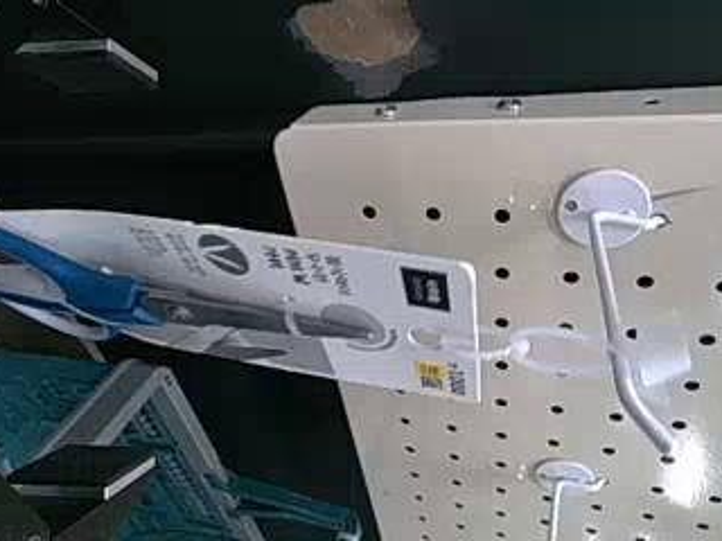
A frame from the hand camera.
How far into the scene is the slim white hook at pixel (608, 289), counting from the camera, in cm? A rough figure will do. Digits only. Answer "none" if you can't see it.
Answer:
14
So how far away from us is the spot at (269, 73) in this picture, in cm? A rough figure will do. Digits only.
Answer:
23
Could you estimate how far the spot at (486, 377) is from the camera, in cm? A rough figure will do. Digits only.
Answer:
26
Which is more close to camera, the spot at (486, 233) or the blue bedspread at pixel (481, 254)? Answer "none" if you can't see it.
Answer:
none
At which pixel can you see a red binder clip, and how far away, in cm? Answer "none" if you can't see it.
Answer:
none
